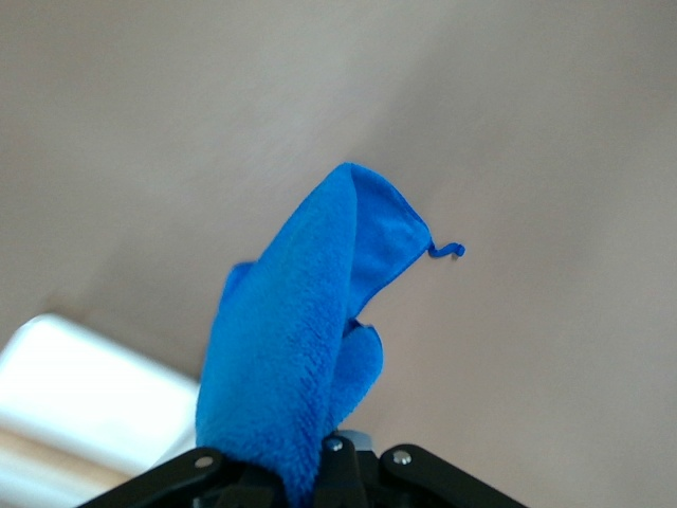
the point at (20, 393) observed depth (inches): 10.8
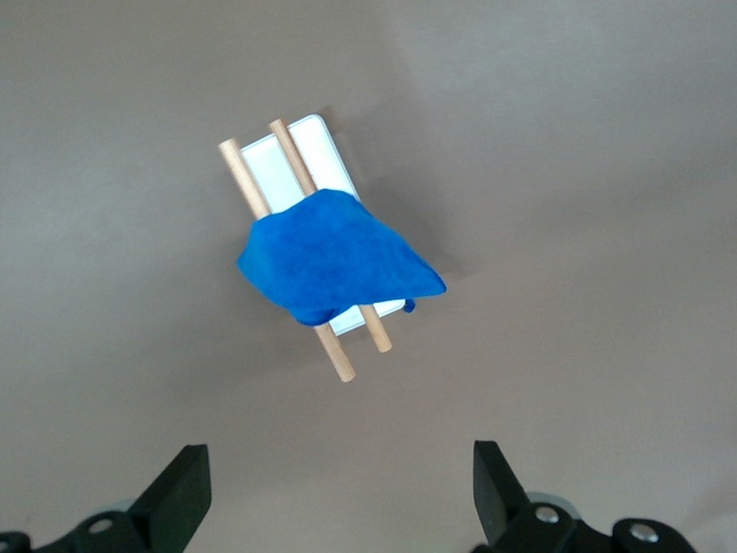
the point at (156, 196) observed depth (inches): 19.7
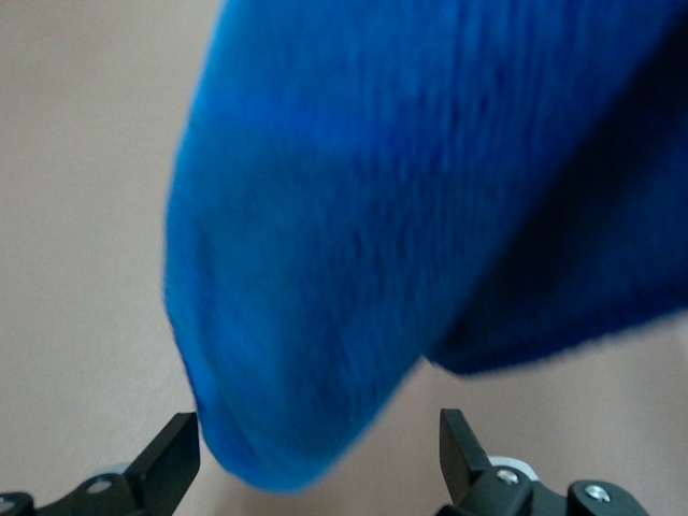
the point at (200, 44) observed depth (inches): 18.7
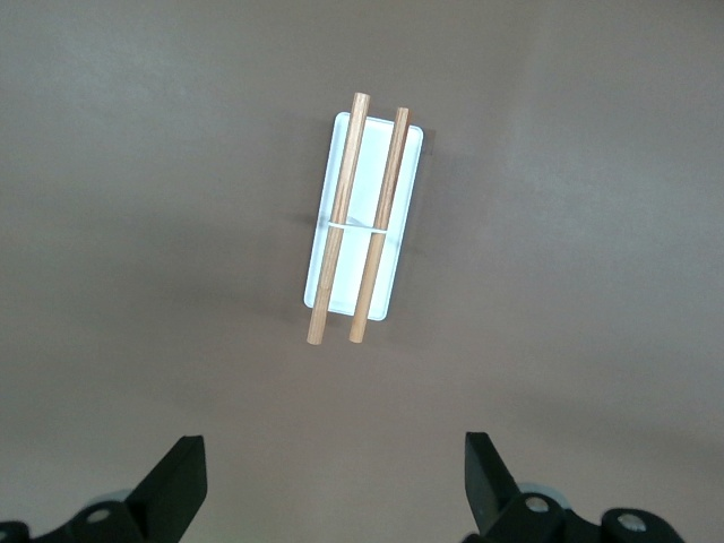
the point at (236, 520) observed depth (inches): 24.3
